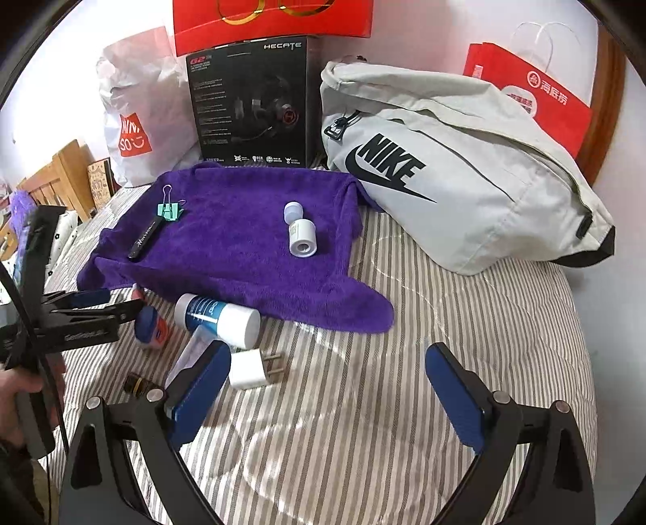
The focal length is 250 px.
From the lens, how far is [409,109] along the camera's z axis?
0.249 m

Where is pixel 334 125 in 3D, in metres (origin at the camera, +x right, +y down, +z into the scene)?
(0.009, -0.221, 0.321)

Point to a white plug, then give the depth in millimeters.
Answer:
(252,370), 174 millimeters

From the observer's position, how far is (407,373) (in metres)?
0.197

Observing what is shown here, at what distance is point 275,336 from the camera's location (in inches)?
8.51

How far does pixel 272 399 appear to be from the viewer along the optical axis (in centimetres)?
18.1

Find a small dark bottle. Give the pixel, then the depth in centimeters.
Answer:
[137,384], 16.3 centimeters

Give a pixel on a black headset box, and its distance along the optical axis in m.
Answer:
(250, 108), 0.318 m

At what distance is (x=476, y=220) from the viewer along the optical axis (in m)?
0.204

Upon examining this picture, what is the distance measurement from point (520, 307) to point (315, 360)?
0.837 feet

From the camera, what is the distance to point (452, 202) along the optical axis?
8.49 inches

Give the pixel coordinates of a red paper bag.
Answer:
[537,104]

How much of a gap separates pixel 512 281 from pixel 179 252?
433 mm

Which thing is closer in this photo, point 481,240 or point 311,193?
point 481,240

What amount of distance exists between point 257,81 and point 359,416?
1.436 feet

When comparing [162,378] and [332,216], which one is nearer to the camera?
[162,378]

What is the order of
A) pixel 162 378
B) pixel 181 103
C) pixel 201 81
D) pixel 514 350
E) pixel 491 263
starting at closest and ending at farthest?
1. pixel 162 378
2. pixel 514 350
3. pixel 491 263
4. pixel 201 81
5. pixel 181 103

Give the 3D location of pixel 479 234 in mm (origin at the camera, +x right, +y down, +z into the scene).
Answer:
(148, -40, 209)

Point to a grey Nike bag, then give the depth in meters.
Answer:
(464, 189), 0.201 meters

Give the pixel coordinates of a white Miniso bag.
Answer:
(133, 133)

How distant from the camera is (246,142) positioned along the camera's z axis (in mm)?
369

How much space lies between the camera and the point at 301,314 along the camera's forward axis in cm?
21.2

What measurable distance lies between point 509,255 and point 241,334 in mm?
287
